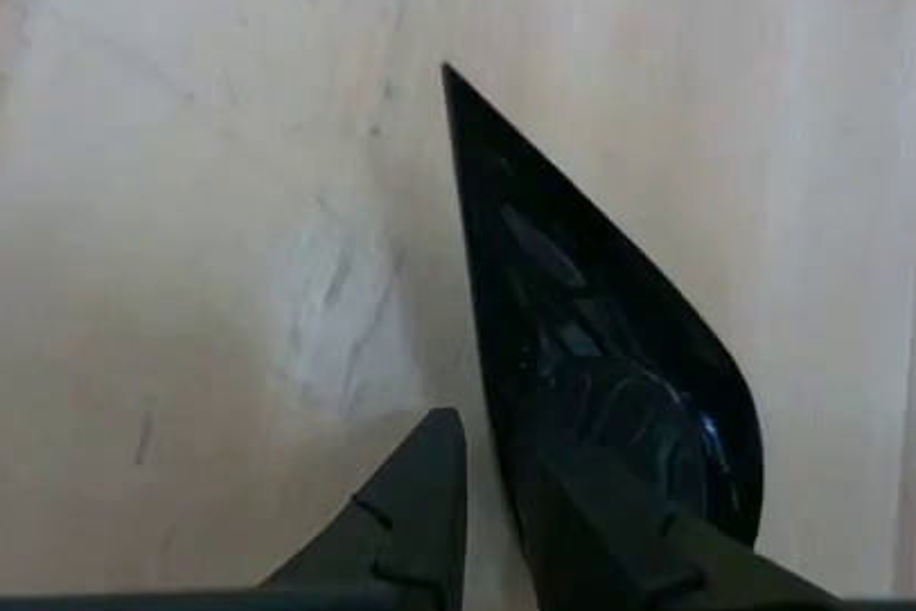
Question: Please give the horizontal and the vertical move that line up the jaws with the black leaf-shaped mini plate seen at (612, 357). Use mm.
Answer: Right: 18 mm, then up: 9 mm.

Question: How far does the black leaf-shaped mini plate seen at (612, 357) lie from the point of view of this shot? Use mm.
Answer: 117 mm.

